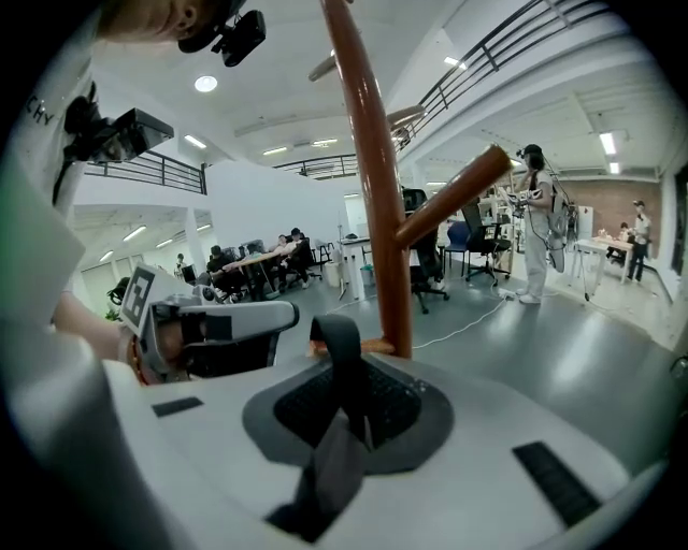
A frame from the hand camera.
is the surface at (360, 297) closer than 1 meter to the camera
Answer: No
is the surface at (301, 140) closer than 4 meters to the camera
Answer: No
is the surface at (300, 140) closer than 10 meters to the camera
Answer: Yes
